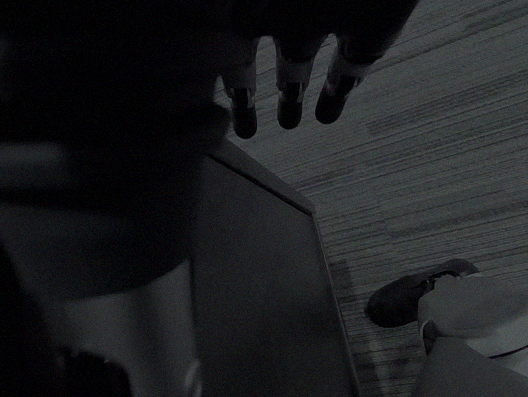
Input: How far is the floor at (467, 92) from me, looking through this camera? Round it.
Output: It's roughly 59 cm from the lens.
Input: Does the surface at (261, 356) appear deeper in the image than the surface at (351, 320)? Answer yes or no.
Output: No.
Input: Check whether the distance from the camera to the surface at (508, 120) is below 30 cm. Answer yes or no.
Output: No.
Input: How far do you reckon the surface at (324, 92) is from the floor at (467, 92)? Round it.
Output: The distance is about 58 cm.
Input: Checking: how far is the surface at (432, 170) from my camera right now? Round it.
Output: Maybe 59 cm.
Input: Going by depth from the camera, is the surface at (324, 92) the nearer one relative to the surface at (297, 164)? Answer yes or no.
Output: Yes.
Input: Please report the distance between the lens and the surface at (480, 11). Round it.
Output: It's 60 cm away.
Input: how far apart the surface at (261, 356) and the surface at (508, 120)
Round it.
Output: 65 cm or so.
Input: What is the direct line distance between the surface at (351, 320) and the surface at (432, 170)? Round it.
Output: I'd say 33 cm.
